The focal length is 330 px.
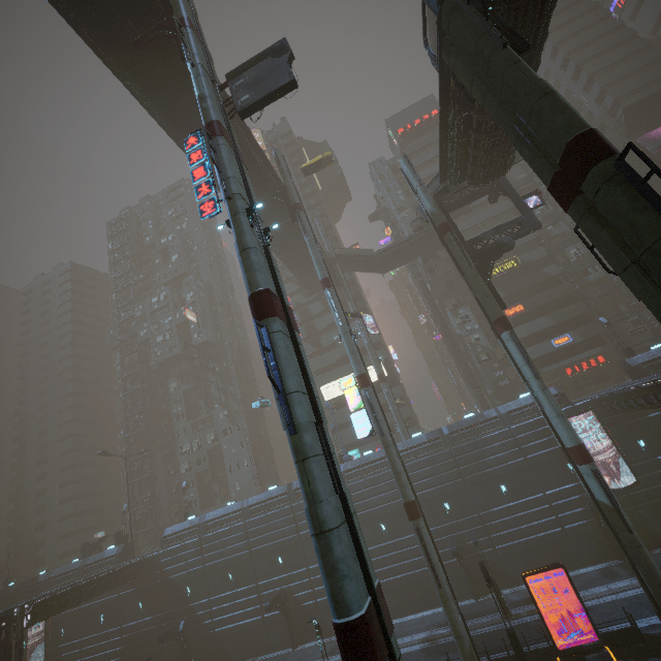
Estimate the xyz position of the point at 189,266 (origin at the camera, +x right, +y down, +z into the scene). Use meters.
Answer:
(-30.37, -13.68, 71.19)

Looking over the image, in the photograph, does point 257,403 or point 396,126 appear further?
point 396,126

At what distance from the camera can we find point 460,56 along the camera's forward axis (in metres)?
12.9

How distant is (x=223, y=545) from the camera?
37000 mm

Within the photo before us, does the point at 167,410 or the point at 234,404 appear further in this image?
the point at 167,410

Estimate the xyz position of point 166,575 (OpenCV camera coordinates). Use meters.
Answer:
(-18.81, 28.18, 37.97)

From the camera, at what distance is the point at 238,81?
17.0 metres

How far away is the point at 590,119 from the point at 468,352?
43183 mm

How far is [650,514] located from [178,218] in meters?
90.6

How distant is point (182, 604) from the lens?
36688 mm

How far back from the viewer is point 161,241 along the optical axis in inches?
2921

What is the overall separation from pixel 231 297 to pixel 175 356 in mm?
18963

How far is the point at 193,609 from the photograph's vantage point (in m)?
35.9

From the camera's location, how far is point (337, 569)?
7.80 meters

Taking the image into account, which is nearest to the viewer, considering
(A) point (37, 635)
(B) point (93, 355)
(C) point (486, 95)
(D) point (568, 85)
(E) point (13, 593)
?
(C) point (486, 95)

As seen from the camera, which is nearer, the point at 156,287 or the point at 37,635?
the point at 37,635

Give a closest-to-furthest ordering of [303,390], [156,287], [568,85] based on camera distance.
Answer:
[303,390], [568,85], [156,287]

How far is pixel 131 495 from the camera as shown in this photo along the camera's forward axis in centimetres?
5584

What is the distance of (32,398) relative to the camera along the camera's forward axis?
2904 inches

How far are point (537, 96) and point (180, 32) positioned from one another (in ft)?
60.3

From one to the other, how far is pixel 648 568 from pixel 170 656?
44407mm

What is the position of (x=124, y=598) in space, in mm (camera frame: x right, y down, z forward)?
(-24119, 31373, 38688)

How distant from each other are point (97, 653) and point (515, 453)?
51459 millimetres
